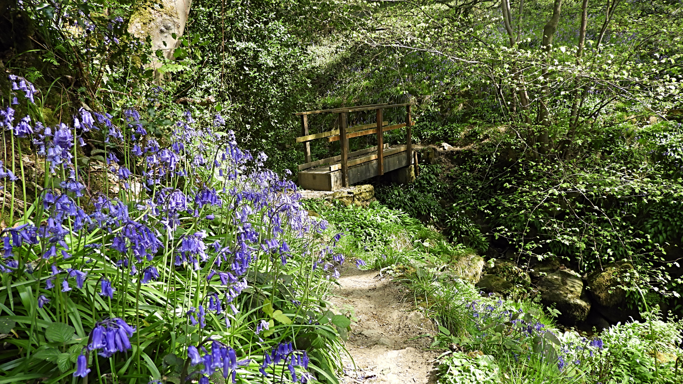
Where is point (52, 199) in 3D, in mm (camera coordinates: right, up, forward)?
(-1019, -25, 1421)

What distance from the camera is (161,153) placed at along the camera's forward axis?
226 centimetres

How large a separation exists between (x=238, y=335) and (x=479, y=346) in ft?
6.38

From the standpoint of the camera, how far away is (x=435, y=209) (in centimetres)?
898

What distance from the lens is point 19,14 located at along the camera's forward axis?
10.2 ft

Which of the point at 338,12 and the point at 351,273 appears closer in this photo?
the point at 351,273

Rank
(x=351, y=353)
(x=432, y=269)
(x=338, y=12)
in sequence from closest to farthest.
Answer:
(x=351, y=353) → (x=432, y=269) → (x=338, y=12)

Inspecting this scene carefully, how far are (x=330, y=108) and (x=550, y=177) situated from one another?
6457 millimetres

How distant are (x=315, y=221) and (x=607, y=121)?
6525 mm

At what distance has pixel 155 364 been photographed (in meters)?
1.66

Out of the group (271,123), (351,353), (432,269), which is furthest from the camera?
(271,123)

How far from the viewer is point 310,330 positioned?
2.29 meters

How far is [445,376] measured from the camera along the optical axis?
99.7 inches

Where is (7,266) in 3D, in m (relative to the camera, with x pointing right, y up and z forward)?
(-1.24, -0.28, 1.50)

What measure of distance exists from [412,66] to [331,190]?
5891mm

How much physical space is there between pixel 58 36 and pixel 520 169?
306 inches

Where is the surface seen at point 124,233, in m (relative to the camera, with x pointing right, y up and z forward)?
(-0.72, -0.14, 1.34)

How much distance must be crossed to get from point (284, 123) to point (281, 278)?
22.8 feet

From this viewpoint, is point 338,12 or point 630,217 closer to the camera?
point 630,217

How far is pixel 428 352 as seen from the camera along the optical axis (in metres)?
2.95

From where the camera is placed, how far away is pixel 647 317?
4.33 m

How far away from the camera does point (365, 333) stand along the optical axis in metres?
3.18

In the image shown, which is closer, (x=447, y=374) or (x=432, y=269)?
(x=447, y=374)
